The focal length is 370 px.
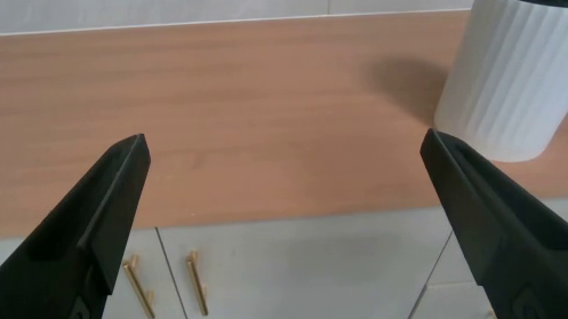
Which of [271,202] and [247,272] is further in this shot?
[247,272]

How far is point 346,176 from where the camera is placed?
46.5 centimetres

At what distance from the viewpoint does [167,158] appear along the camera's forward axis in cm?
48.1

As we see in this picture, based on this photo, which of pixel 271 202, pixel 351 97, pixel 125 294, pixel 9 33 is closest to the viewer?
pixel 271 202

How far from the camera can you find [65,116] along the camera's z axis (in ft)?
1.803

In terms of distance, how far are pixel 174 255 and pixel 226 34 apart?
528 mm

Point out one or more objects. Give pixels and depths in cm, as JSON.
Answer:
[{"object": "holder", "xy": [524, 60], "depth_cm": 40.8}]

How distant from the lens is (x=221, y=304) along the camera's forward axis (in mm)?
568

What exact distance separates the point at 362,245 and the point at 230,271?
0.182 m

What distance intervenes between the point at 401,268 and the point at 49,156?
1.738ft

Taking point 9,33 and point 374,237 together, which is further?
point 9,33

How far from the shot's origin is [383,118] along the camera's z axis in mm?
564

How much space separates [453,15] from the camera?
0.922 m

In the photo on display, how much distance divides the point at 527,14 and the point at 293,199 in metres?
0.308

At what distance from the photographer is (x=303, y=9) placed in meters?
0.880

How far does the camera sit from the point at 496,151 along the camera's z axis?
47.9 cm

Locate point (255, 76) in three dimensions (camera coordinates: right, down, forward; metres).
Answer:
(-0.054, -0.149, 0.661)

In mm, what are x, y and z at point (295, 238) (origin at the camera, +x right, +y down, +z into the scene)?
(12, 96, 452)
